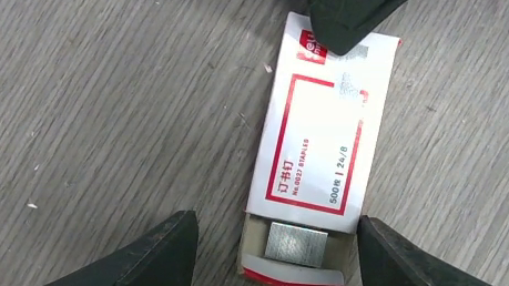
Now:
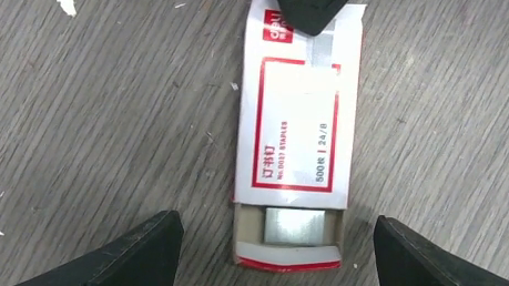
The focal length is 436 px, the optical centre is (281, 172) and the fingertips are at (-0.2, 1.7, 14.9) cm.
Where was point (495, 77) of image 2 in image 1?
out of view
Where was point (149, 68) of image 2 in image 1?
[185, 48]
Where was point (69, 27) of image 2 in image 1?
[108, 5]
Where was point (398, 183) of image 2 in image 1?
[427, 169]
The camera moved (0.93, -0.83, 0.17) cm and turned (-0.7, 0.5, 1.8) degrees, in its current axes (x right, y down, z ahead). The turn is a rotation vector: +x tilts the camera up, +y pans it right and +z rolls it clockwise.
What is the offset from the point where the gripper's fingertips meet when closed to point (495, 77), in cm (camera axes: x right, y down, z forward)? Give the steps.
Match in image 1: out of view, so can't triangulate
Depth by eye: about 16.0 cm
Right of the camera = (x - centre x) * depth / focal length = (495 - 281) * 16.0 / 436 = 7.9 cm
Down from the camera = (y - centre y) * depth / focal length = (77 - 172) * 16.0 / 436 = -3.5 cm
From the fingertips = (right, down, depth) - fingertips = (7.9, -3.5, 16.0) - (-0.2, 1.7, 14.9) = (8.1, -5.2, 1.1) cm
If I closed now, would that point be between the fingertips? no
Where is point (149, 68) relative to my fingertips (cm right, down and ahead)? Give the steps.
Match in image 1: (185, 48)
Lens distortion: small
Corrected for the turn = (185, 48) rotated by (0.7, -0.5, -1.8) degrees = (177, 45)
Disparity in x = 177 - 149 = 28 px
Pixels from centre = 177 - 281 = -104 px
Depth = (focal length * move right - pixels from centre * move ahead) / disparity = (436 * 0.93 - (-104) * 0.17) / 28 = (405.48 - (-17.68)) / 28 = 423.16 / 28 = 15.1 cm
Right of the camera = (x - centre x) * depth / focal length = (149 - 281) * 15.1 / 436 = -4.6 cm
Down from the camera = (y - centre y) * depth / focal length = (68 - 172) * 15.1 / 436 = -3.6 cm
From the fingertips = (right, down, depth) - fingertips = (-4.6, -3.6, 15.1) - (-0.2, 1.7, 14.9) = (-4.4, -5.3, 0.2) cm
If I closed now, would that point be between the fingertips? no
